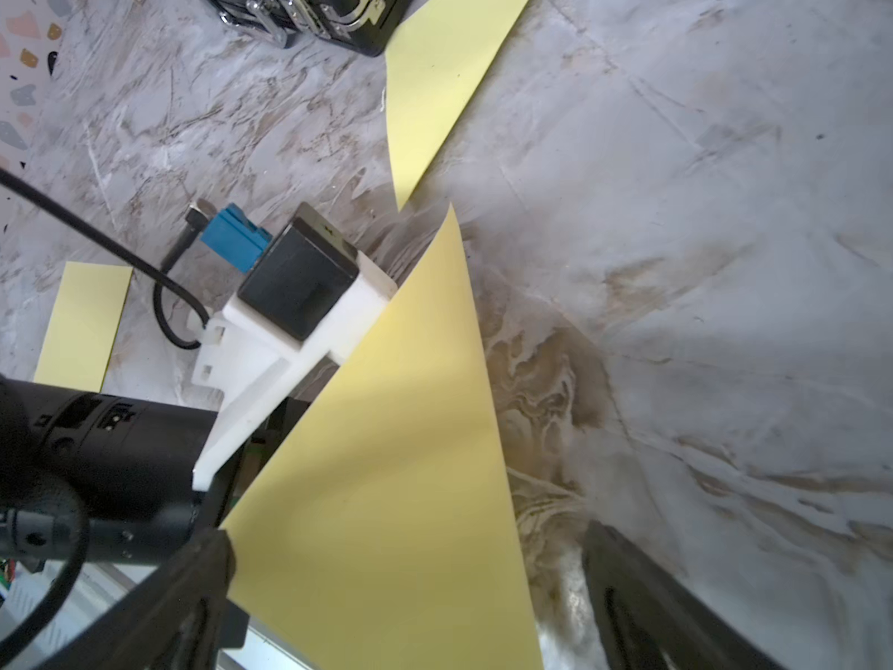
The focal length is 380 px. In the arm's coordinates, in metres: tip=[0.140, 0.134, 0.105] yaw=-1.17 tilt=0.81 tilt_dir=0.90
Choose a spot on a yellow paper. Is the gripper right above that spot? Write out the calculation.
Yellow paper: pixel (76, 350)
Spot straight below the gripper: (503, 491)
Offset right in the picture ≈ -0.429 m
Offset up in the picture ≈ 0.096 m
Picture right, in the arm's axes = (cos(yaw), sin(yaw)) = (cos(-1.17), sin(-1.17)) = (0.390, -0.921)
Picture up, in the arm's axes = (-sin(yaw), cos(yaw)) = (0.921, 0.390)
Move = offset right * picture right + offset up * picture up = -0.429 * (0.390, -0.921) + 0.096 * (0.921, 0.390) = (-0.079, 0.433) m
Goal = tip + move = (0.140, 0.134) + (-0.079, 0.433) = (0.061, 0.567) m
Distance to move = sqrt((-0.079)^2 + 0.433^2) = 0.440 m
Lined up (within 0.02 m)? 0.440 >= 0.02, so no
